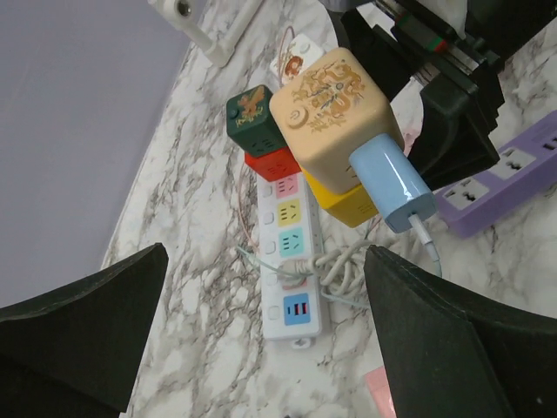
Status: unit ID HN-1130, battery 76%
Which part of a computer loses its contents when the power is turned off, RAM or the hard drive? RAM
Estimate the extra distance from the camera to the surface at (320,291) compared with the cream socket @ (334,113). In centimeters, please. 22.5 cm
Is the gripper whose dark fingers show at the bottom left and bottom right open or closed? Open
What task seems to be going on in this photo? Handling plugs at a power strip
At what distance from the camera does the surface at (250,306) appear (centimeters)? 47.8 cm
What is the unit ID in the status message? HN-1130
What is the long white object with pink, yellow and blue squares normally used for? It is used to supply electricity to several devices from one outlet.
